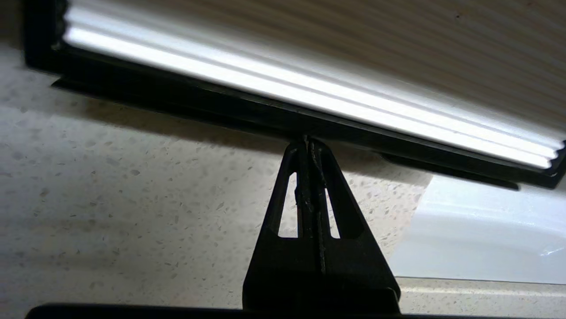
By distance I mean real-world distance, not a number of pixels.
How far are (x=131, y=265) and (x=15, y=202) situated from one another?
0.07m

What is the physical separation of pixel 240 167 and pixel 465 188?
0.612ft

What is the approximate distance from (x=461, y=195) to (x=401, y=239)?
6.2cm

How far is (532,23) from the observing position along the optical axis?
11.9 cm

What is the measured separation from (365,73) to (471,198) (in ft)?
0.64

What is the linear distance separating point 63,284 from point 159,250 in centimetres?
6.3

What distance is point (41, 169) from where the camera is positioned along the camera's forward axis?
155mm

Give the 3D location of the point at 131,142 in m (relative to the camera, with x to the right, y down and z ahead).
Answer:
(-0.085, -0.012, 0.161)

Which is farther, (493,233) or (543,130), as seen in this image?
(493,233)

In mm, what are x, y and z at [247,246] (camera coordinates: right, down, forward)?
(-25, 59, 208)

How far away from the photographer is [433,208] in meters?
0.24

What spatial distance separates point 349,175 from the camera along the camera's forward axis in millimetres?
204

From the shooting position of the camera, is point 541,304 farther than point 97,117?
Yes

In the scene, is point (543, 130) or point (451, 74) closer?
point (451, 74)

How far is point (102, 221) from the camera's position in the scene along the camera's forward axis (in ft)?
0.57

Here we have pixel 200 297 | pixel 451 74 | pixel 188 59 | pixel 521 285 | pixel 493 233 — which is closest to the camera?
pixel 188 59

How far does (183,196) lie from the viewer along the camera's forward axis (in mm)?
182

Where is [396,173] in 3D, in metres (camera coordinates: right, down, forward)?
(0.084, 0.007, 0.214)

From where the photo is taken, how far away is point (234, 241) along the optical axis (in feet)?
0.67

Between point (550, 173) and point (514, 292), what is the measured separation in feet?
0.79

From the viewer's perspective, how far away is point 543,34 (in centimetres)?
12.3

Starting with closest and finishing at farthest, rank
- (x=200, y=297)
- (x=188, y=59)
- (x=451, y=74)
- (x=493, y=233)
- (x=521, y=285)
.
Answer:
(x=188, y=59), (x=451, y=74), (x=200, y=297), (x=493, y=233), (x=521, y=285)

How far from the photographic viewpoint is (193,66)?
0.10m
